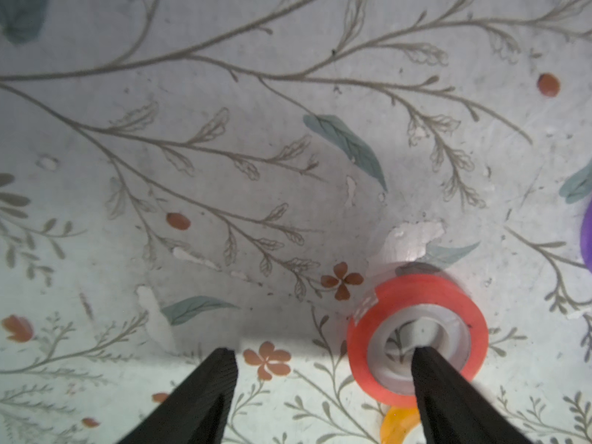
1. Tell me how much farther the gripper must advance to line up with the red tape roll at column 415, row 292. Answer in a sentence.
The gripper's remaining advance to be level with the red tape roll at column 415, row 292 is 0.8 cm.
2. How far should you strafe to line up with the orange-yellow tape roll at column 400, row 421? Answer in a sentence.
Taken left-right from the claw, the orange-yellow tape roll at column 400, row 421 is located 3.2 cm right.
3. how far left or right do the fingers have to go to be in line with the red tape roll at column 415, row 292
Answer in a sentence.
The arm's lateral step to align the jaws with the red tape roll at column 415, row 292 is 3.1 cm right.
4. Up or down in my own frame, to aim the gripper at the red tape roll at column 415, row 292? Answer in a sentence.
To aim directly at the red tape roll at column 415, row 292, the end effector must shift, in its own frame, up.
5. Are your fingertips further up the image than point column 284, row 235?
No.
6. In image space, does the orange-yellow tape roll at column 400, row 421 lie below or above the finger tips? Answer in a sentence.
In the 2D image, the orange-yellow tape roll at column 400, row 421 is below the finger tips.
